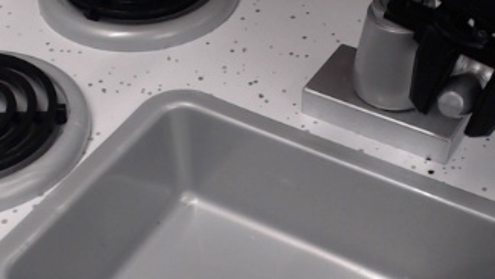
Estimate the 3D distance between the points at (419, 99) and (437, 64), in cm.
2.6
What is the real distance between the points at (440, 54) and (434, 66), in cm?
0.8
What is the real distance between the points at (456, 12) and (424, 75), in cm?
3.3
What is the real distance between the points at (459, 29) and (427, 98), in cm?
3.8
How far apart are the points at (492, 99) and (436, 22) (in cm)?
4.5
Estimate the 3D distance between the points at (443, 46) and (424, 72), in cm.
1.9
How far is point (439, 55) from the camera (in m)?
0.433
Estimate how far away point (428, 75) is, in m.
0.443
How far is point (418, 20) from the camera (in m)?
0.437
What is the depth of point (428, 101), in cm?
45.5
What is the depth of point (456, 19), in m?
0.427
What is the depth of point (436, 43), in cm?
42.9
